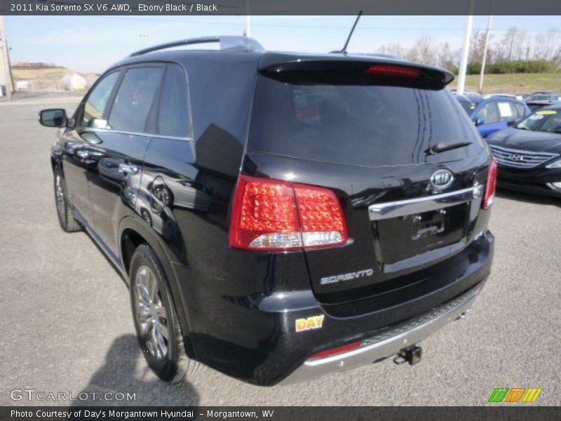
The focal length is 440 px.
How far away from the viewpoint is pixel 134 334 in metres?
3.01

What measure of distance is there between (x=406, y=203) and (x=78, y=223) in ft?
12.3

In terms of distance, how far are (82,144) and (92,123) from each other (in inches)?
7.9

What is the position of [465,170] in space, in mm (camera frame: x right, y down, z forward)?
(965, -210, 2305)

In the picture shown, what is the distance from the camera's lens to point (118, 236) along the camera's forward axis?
2.86 m

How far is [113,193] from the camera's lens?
2.88m

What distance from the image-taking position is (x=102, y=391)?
2469mm

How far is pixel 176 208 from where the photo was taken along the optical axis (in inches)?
83.5

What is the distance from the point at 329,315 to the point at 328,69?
1111mm

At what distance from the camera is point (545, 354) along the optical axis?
2.84m

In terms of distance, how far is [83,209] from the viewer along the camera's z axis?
384cm

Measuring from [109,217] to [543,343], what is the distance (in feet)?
10.1

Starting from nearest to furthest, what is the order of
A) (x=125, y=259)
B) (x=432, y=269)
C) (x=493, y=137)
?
1. (x=432, y=269)
2. (x=125, y=259)
3. (x=493, y=137)

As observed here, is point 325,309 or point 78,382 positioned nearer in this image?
point 325,309

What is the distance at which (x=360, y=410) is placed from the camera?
93.0 inches

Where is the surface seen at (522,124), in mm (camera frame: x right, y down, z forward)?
(4411, -1569, 8086)

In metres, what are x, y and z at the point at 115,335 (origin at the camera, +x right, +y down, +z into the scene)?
(-1.12, 0.84, 2.99)

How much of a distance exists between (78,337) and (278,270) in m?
1.88

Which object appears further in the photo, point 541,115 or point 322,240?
point 541,115

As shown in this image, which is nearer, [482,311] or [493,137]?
[482,311]

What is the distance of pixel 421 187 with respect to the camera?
6.73 feet

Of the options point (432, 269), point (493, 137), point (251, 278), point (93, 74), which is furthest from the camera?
point (93, 74)

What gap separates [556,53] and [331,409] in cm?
8431
